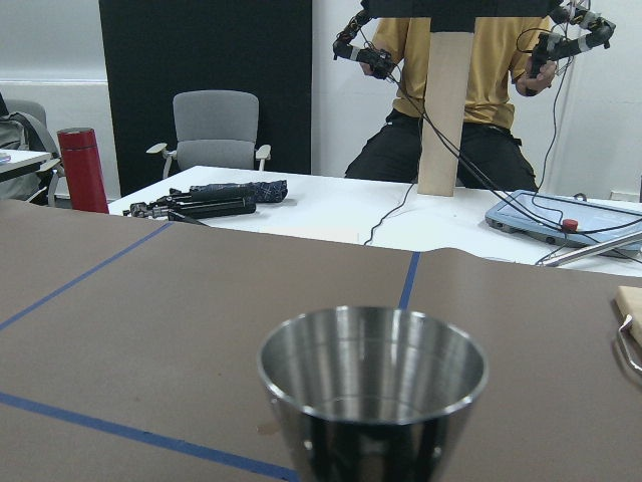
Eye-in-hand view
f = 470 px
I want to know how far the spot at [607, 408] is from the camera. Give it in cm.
Estimated at 38.6cm.
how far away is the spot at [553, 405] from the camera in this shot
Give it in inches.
Its depth is about 15.3in.
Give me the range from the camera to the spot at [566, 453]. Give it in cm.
It's 34.3cm away.
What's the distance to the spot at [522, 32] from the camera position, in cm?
Estimated at 141.7cm.
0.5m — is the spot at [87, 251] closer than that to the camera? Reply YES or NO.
NO
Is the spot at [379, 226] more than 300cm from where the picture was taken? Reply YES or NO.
NO
